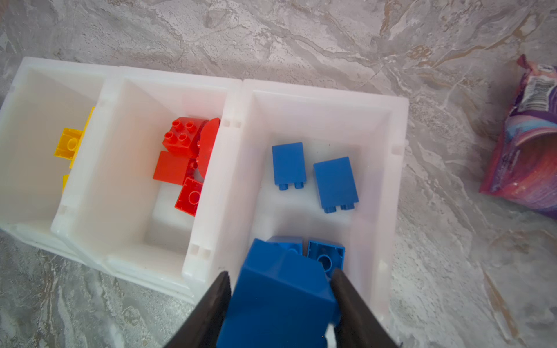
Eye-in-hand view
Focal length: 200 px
If a push sent the blue lego located at (333, 172) sliding toward the red lego located at (180, 140), which direction would it head from the camera's viewpoint, right or left?
left
Sweeping across the picture rightward, which of the blue lego located at (333, 172) or the red lego located at (180, 140) gets touched first?
the red lego
Suppose a cable pulls the blue lego located at (333, 172) and the studded blue brick located at (283, 307) toward the lens at the same speed. Does the studded blue brick located at (283, 307) arrive first?
yes
Suppose someone stood far beyond both objects, looking straight back toward the camera. Which would be farther from them, the studded blue brick located at (283, 307) or the red lego located at (180, 140)?
the studded blue brick
